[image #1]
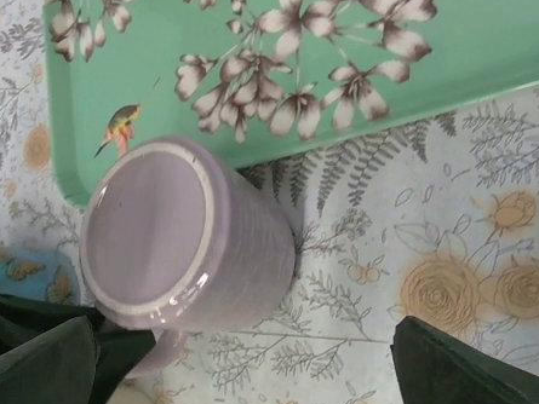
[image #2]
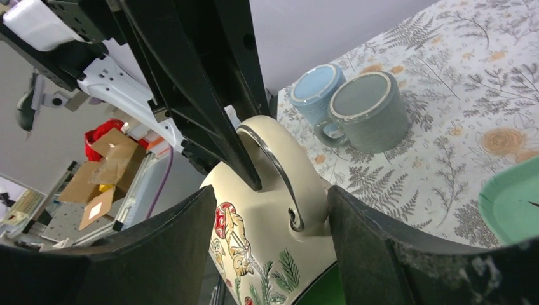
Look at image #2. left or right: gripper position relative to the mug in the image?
Left.

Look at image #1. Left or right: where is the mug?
Left.

